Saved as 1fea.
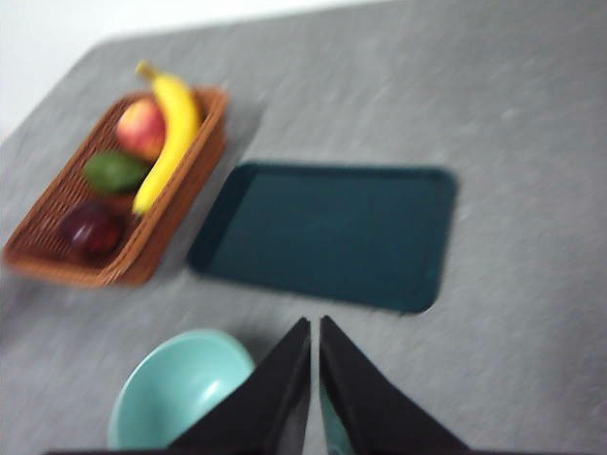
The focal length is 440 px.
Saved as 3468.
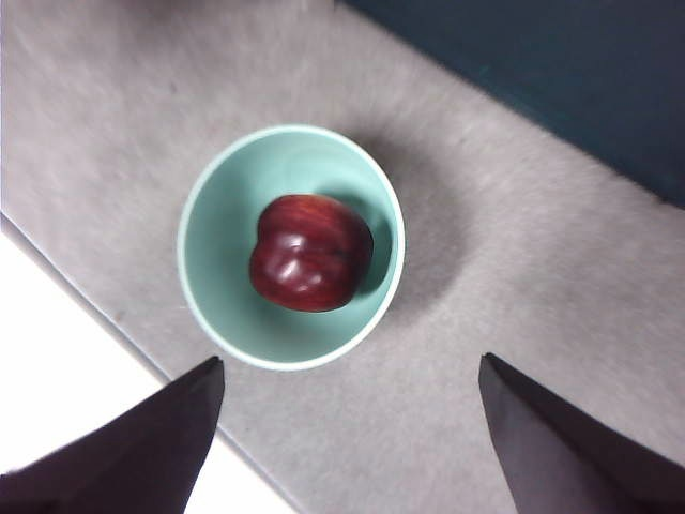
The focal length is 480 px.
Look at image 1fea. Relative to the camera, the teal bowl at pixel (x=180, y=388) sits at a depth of 383 mm.
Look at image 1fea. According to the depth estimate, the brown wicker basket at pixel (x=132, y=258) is 434 mm from the camera.
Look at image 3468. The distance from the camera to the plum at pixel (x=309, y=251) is 233 mm.
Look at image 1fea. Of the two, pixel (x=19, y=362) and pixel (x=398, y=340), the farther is pixel (x=19, y=362).
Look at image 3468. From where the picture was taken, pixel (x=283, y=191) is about 288 mm away.
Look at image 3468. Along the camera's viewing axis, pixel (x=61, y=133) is 354 mm out.
